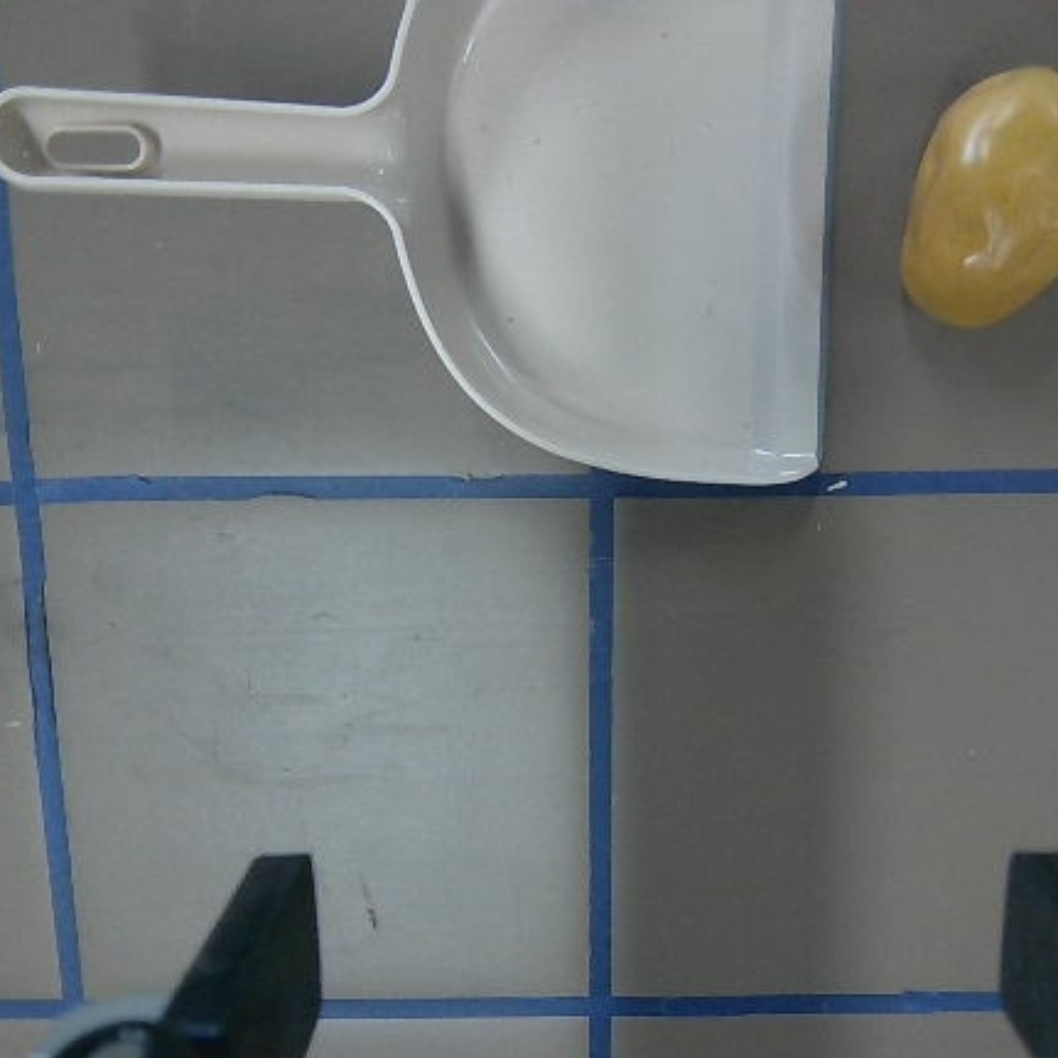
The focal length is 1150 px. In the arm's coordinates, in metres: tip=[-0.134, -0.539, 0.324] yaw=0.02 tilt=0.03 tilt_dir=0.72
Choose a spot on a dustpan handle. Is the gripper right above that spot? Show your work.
Dustpan handle: at (55, 141)
Spot straight below the gripper: (607, 533)
Offset right in the image: about -0.184 m
Offset up in the image: about 0.146 m
Image right, in the arm's axes = (cos(yaw), sin(yaw)) = (cos(0.02), sin(0.02)) = (1.000, 0.020)
Image up, in the arm's axes = (-sin(yaw), cos(yaw)) = (-0.020, 1.000)
Move = offset right * image right + offset up * image up = -0.184 * (1.000, 0.020) + 0.146 * (-0.020, 1.000) = (-0.187, 0.142) m
Target = tip + move = (-0.134, -0.539) + (-0.187, 0.142) = (-0.321, -0.397) m
Length of the move = sqrt((-0.187)^2 + 0.142^2) = 0.235 m
Lined up (within 0.02 m)? 0.235 >= 0.02, so no
